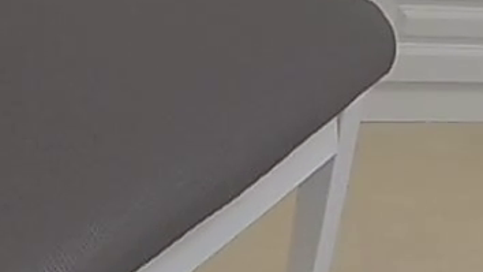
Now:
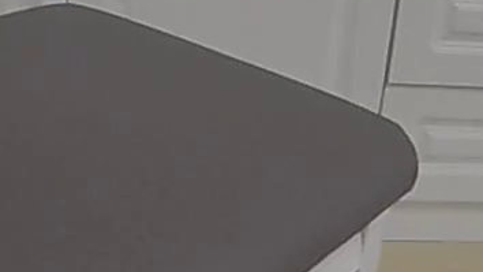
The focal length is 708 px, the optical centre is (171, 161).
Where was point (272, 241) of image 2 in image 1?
[246, 130]
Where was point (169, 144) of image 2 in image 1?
[136, 30]
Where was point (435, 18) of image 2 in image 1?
out of view
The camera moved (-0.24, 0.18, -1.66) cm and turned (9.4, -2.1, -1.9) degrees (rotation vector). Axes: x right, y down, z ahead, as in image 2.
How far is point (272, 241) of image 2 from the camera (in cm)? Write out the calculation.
Same point in image 1: (246, 130)
Lens distortion: small
With the camera's turn undone = (246, 130) rotated by (-9.4, 2.1, 1.9) degrees = (272, 250)
Shift in y = 250 - 241 = 9 px, too small to triangulate
Estimated depth: about 32.7 cm
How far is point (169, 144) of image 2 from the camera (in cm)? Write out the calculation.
Same point in image 1: (136, 30)
Lens distortion: small
With the camera's turn undone = (136, 30) rotated by (-9.4, 2.1, 1.9) degrees = (165, 147)
Shift in x = 165 - 169 = -4 px, too small to triangulate
Estimated depth: about 39.7 cm
